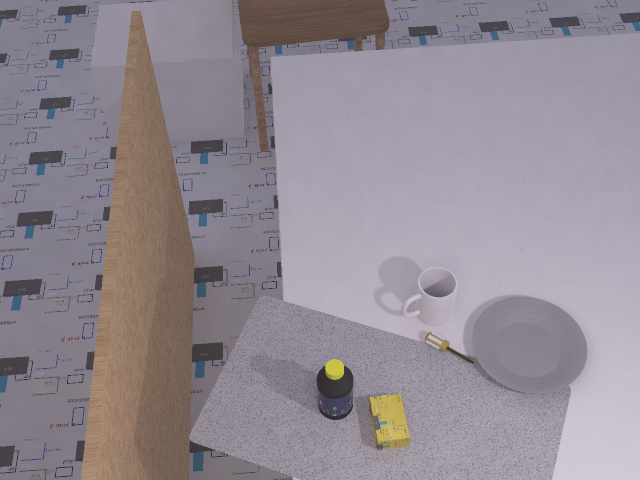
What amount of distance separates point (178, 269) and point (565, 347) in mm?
1088

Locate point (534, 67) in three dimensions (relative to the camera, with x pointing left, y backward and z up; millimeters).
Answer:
(-494, -2011, 397)

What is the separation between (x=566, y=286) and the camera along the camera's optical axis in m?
1.621

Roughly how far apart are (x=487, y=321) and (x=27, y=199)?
1.766 meters

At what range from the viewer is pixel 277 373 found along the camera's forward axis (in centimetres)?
152.0

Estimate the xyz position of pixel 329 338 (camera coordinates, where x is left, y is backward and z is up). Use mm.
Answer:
(-17, -1562, -176)

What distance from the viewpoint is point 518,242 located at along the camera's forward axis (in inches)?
66.51

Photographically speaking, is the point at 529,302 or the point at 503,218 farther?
the point at 503,218

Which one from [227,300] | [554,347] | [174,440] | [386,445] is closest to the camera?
[386,445]

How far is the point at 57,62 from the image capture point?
3217mm

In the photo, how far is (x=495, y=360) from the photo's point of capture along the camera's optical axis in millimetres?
1516

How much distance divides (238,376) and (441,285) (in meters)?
0.398

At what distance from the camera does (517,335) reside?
155.1cm

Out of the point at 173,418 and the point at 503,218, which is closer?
the point at 503,218

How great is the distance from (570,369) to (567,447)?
139mm

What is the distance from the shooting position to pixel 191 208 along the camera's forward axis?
2.750 m

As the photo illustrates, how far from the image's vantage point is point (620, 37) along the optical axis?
6.796 ft
